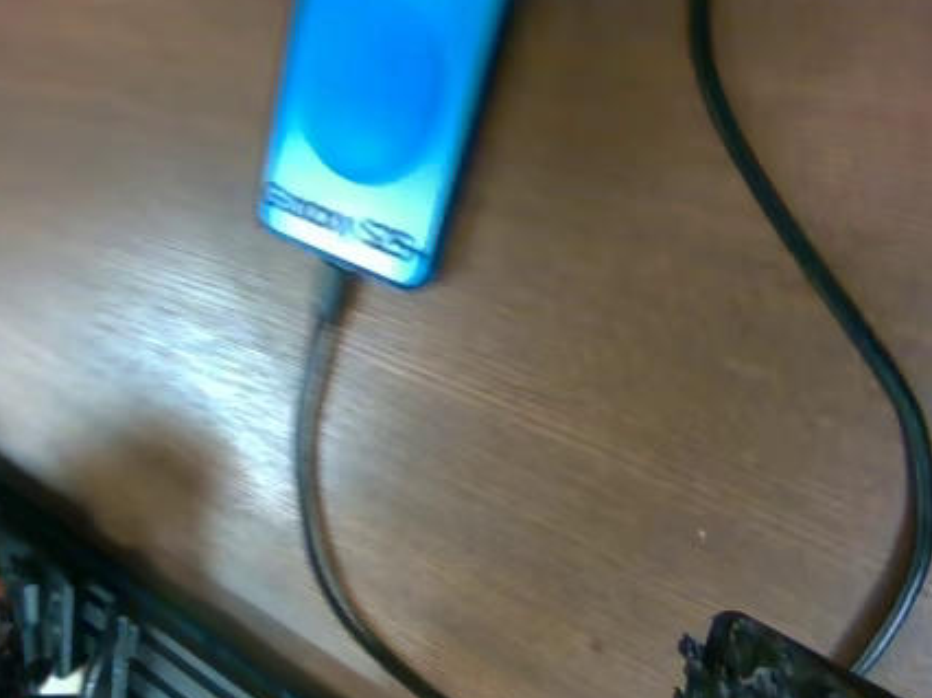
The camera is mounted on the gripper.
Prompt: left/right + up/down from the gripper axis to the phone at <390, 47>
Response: 6 mm to the right, 74 mm up.

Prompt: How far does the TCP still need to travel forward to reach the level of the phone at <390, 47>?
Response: 168 mm.

